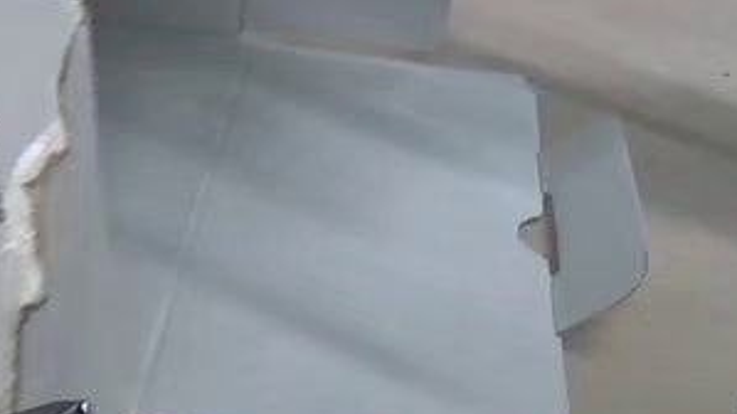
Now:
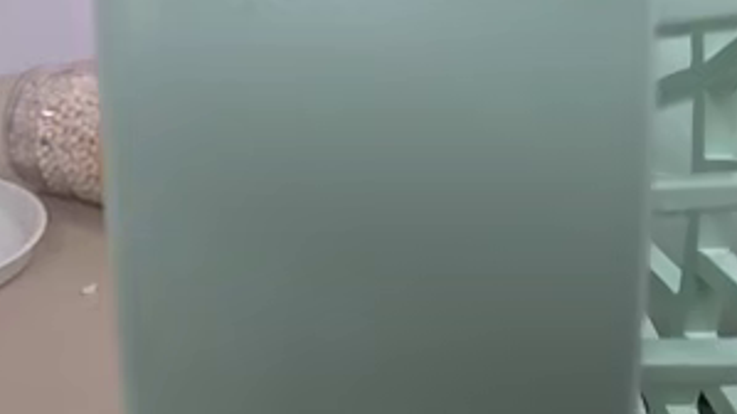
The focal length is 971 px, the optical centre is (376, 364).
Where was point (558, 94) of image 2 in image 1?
out of view
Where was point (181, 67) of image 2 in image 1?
out of view
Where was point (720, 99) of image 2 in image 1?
out of view
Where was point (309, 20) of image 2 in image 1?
out of view
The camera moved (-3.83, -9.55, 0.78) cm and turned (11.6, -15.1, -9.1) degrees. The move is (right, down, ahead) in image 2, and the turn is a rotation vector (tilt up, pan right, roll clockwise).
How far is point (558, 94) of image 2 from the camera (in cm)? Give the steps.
Same point in image 1: out of view, so can't triangulate
Depth ≈ 5.5 cm
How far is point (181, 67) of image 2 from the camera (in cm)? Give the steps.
Same point in image 1: out of view, so can't triangulate
Depth ≈ 5.6 cm
